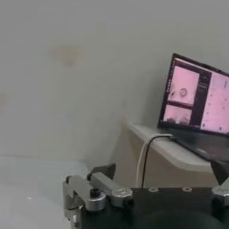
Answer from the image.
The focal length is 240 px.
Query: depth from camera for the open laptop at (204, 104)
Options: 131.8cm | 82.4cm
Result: 82.4cm
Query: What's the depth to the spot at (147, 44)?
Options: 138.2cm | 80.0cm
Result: 80.0cm
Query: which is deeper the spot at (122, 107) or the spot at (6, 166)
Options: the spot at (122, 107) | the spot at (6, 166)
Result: the spot at (122, 107)
